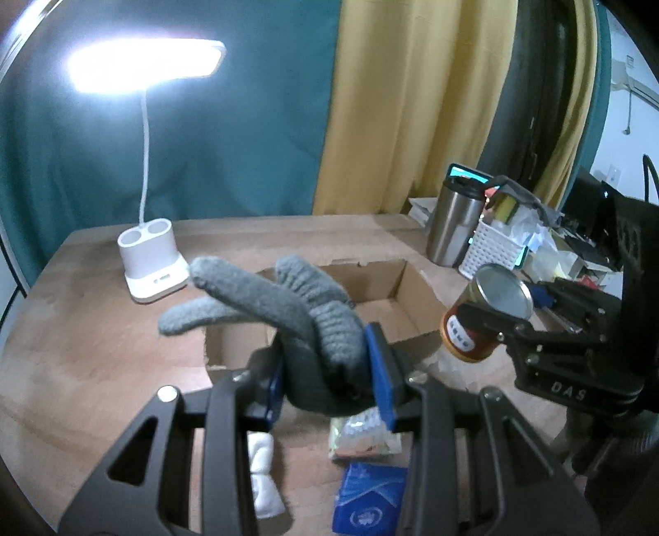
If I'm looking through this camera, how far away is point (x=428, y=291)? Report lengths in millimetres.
Approximately 292 millimetres.
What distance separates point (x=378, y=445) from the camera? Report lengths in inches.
I'd say 6.8 inches.
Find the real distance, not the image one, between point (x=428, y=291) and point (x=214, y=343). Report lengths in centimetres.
Somewhere around 24.7 centimetres.
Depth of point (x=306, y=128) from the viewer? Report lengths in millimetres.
413 millimetres from the camera.
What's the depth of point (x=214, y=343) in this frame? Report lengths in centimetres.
It's 21.6 centimetres away.
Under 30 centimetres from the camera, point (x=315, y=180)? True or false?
False
